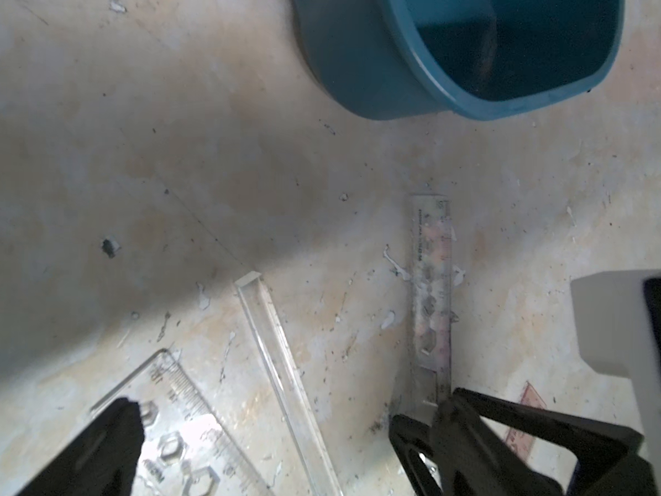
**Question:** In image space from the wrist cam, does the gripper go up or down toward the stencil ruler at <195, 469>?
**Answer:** Down

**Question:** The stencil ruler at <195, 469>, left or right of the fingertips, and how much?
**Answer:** Left 3.8cm

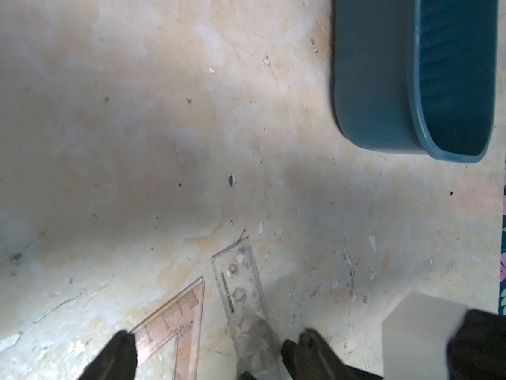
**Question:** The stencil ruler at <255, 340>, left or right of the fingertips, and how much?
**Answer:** Right 2.3cm

